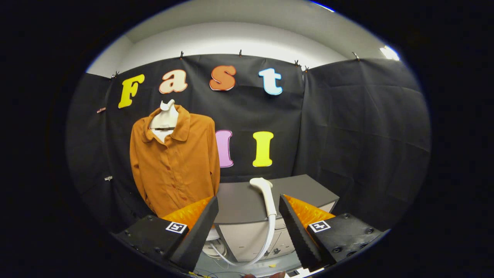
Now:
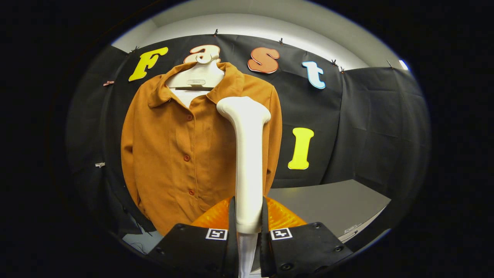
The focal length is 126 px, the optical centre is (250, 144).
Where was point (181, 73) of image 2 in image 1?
[155, 117]
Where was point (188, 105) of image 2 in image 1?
[163, 141]
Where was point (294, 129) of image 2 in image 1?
[254, 134]
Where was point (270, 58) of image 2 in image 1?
[228, 76]
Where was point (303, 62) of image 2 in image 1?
[260, 72]
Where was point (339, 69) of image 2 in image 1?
[302, 69]
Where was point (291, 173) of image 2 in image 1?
[257, 170]
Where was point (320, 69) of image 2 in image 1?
[278, 74]
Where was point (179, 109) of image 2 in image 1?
[159, 144]
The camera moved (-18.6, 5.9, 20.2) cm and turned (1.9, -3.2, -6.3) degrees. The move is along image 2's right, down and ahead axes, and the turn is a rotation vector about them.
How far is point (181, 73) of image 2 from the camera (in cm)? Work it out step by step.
Same point in image 1: (155, 117)
Lens distortion: too large to triangulate
Depth by eye ~ 24.9 cm
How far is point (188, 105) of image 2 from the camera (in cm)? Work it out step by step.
Same point in image 1: (163, 141)
Lens distortion: too large to triangulate
Depth by eye ~ 24.1 cm
